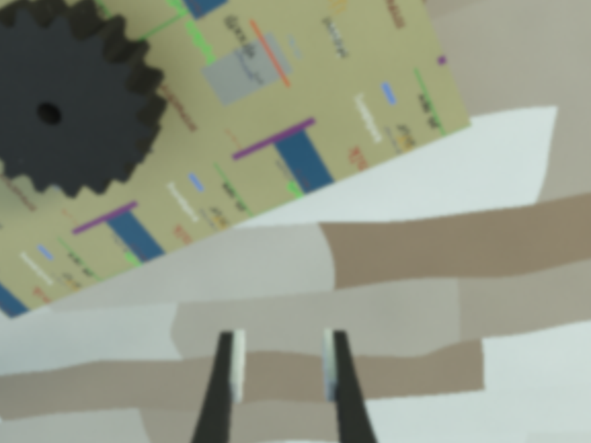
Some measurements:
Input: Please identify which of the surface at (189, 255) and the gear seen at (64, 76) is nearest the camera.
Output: The gear seen at (64, 76).
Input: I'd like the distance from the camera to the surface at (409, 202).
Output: Approx. 16.8 cm.
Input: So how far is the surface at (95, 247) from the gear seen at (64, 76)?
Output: Approx. 6.8 cm.
